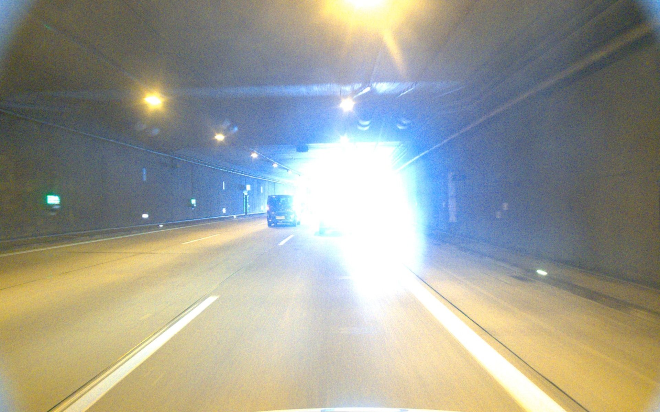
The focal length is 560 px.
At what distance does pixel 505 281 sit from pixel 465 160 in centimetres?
1168

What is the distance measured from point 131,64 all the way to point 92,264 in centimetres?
502

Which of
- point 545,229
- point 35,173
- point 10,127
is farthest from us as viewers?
point 35,173

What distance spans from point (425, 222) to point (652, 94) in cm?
2425

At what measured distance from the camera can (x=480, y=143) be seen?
65.2ft

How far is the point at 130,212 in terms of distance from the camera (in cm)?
2935

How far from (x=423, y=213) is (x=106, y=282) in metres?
25.4

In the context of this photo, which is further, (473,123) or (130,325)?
(473,123)

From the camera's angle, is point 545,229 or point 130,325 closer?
point 130,325

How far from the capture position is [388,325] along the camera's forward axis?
6988mm

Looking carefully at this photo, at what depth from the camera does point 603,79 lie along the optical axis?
35.3 feet

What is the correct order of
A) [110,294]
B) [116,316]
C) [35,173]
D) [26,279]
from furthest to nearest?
[35,173]
[26,279]
[110,294]
[116,316]

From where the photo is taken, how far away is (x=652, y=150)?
9.19 meters

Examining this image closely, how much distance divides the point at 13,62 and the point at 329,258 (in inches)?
370

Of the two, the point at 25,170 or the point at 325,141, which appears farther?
the point at 325,141

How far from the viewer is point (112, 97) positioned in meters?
20.1

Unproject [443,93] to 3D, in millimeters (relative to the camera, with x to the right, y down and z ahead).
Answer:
(4156, -3976, 21241)

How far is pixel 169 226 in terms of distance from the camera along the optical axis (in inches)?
1269

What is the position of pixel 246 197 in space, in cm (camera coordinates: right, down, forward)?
(-990, -59, 6225)

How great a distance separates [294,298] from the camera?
8.88 m

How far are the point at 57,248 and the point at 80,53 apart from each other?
23.5 ft

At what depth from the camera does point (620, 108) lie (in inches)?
401

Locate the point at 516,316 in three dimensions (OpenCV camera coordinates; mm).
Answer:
(2514, 1500, 7695)
